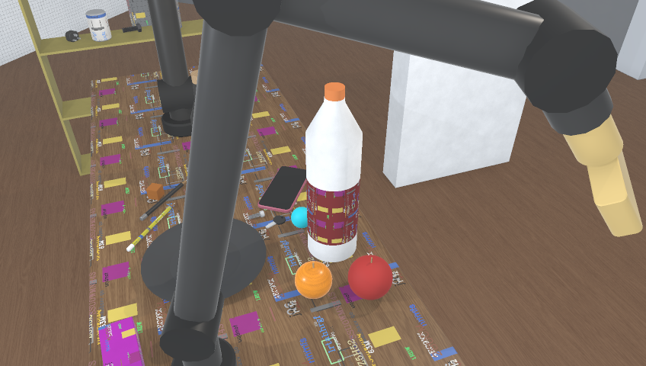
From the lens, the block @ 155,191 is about 39.0 inches away.
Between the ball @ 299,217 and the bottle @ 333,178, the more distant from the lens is the ball.
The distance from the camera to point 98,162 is 43.7 inches.
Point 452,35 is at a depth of 14.3 inches.
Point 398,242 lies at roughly 74.4 inches from the camera.
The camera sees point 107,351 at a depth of 26.6 inches.
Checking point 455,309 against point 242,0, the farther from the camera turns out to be point 455,309.
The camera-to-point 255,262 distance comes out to 33.3 inches.
